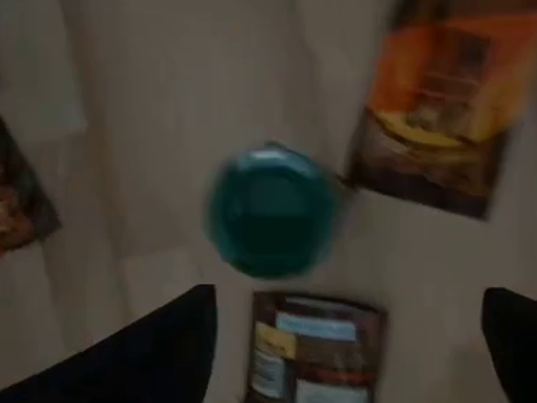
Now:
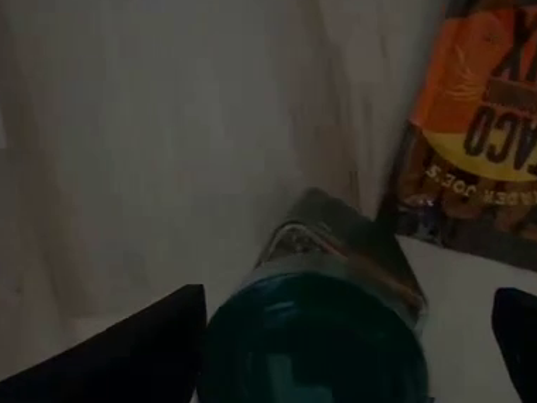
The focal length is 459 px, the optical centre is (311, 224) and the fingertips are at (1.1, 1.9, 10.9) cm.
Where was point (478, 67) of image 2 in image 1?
[410, 64]
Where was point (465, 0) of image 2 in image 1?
[397, 18]
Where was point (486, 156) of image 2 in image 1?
[421, 127]
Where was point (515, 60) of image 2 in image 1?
[435, 58]
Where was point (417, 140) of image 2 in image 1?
[371, 118]
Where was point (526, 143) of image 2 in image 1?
[449, 117]
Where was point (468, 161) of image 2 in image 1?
[408, 132]
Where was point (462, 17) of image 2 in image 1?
[398, 30]
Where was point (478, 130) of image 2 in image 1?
[414, 110]
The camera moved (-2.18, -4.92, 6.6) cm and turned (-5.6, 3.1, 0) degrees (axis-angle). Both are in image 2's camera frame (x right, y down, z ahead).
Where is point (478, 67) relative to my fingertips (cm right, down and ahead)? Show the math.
Match in image 1: (410, 64)
Lens distortion: small
Without the rotation = (410, 64) rotated by (5.6, -3.1, 0) degrees = (388, 14)
Parallax in x = 388 - 478 = -90 px
Pixels from centre = 388 - 311 = 77 px
Depth = (focal length * move right - pixels from centre * move ahead) / parallax = (459 * (-2.18) - 77 * 6.6) / (-90) = (-1000.62 - 508.2) / (-90) = -1508.82 / (-90) = 16.8 cm
Right of the camera = (x - centre x) * depth / focal length = (478 - 311) * 16.8 / 459 = 6.1 cm
Down from the camera = (y - centre y) * depth / focal length = (67 - 224) * 16.8 / 459 = -5.7 cm
From the fingertips = (right, down, depth) - fingertips = (6.1, -5.7, 16.8) - (1.1, 1.9, 10.9) = (5.0, -7.6, 5.9) cm
Between the fingers? no
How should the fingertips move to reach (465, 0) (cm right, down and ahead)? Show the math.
Match in image 1: (397, 18)
Lens distortion: small
Without the rotation = (397, 18) rotated by (5.6, -3.1, 0) degrees = (375, -36)
Parallax in x = 375 - 465 = -90 px
Pixels from centre = 375 - 311 = 64 px
Depth = (focal length * move right - pixels from centre * move ahead) / parallax = (459 * (-2.18) - 64 * 6.6) / (-90) = (-1000.62 - 422.4) / (-90) = -1423.02 / (-90) = 15.8 cm
Right of the camera = (x - centre x) * depth / focal length = (465 - 311) * 15.8 / 459 = 5.3 cm
Down from the camera = (y - centre y) * depth / focal length = (0 - 224) * 15.8 / 459 = -7.7 cm
From the fingertips = (right, down, depth) - fingertips = (5.3, -7.7, 15.8) - (1.1, 1.9, 10.9) = (4.2, -9.6, 4.9) cm
Between the fingers? no
